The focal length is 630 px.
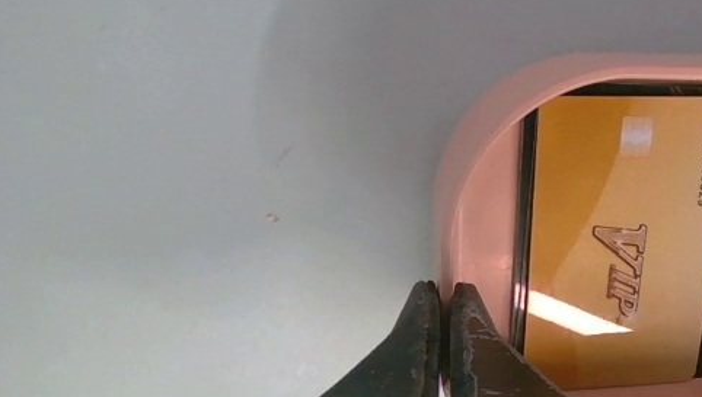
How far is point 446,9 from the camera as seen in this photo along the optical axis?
16.5 cm

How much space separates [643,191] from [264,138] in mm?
100

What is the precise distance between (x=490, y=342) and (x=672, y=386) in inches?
4.14

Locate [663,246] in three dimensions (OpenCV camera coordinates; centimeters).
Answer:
(8.6, 1.3, 16.1)

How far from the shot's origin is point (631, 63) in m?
0.154

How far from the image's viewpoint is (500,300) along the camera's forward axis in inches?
6.51

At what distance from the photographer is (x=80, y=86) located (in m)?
0.160

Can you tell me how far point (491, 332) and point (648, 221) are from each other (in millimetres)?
78

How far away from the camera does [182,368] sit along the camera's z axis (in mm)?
172

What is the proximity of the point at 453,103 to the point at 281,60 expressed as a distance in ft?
0.151

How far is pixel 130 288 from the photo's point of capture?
0.168 m

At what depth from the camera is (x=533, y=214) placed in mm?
160

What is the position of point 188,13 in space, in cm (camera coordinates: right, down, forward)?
(-3.8, -4.4, 15.9)

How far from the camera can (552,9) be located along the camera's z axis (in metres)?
0.168

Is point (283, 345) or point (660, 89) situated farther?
point (283, 345)

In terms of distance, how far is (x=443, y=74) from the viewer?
16.8 cm

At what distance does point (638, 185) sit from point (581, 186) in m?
0.016

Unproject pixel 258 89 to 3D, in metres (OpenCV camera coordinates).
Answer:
(-0.022, -0.027, 0.164)
